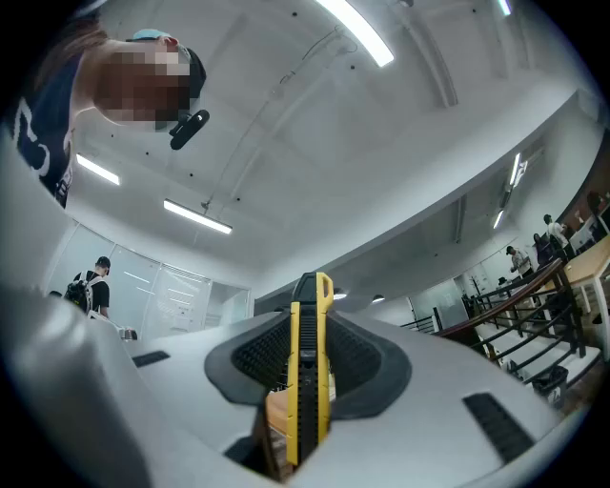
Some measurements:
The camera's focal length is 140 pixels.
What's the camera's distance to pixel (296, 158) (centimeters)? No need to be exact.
242 cm
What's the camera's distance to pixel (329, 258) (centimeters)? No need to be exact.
212 cm
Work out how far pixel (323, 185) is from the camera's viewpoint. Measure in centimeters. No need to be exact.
287 cm
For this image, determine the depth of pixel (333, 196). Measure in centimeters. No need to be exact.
262 cm
